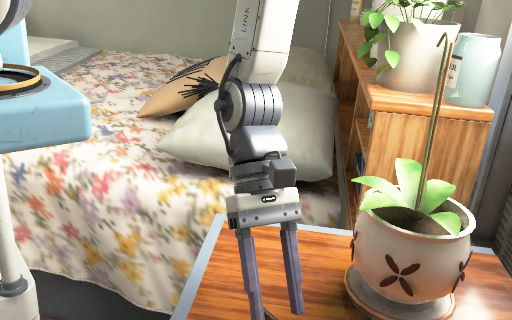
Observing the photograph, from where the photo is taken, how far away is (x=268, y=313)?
574 millimetres

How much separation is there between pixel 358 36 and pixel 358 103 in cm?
53.6

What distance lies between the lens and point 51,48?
85.30 inches

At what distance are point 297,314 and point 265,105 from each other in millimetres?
248

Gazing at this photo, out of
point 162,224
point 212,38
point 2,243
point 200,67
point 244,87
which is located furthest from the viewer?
point 212,38

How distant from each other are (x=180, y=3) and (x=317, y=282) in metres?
2.005

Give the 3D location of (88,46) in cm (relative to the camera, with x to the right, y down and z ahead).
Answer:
(-90.2, -61.1, 249.0)

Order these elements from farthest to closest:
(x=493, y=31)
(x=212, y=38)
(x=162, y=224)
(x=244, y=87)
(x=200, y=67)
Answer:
1. (x=212, y=38)
2. (x=200, y=67)
3. (x=162, y=224)
4. (x=493, y=31)
5. (x=244, y=87)

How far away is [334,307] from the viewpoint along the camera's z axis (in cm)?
60.5

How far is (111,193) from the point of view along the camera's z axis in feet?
3.766

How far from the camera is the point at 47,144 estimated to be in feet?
1.510

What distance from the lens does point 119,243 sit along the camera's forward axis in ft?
3.844

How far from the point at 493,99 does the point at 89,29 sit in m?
2.093

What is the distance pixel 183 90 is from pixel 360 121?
587mm

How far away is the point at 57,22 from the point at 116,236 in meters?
1.741

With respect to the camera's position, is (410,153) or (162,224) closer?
(410,153)

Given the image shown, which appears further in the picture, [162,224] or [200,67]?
[200,67]

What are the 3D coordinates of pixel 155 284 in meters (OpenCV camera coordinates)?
(-0.262, 0.325, 1.206)

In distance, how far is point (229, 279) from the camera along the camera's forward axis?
2.111 feet

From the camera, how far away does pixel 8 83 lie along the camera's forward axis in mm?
492

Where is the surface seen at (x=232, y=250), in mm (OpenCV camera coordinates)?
(-36, 139, 710)

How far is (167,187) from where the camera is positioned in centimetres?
114.7

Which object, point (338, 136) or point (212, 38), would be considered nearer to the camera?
point (338, 136)
